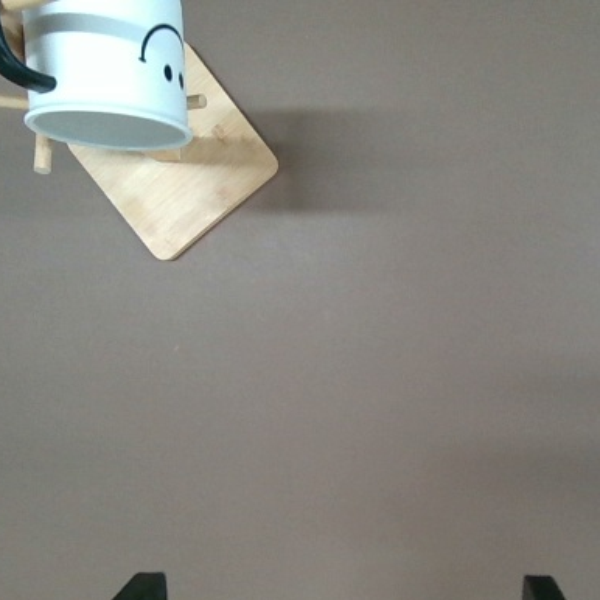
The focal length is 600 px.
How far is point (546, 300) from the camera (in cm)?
61.6
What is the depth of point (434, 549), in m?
0.653
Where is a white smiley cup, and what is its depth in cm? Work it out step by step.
Position in the image: (103, 69)
Edges: (3, 75), (182, 75)
Span in the image = 182 − 3 = 179 px
Actual span ≈ 9.4 cm
Depth = focal length × actual span / span in the image = 600 × 9.4 / 179 = 31.5 cm
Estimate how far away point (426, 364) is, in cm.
62.9
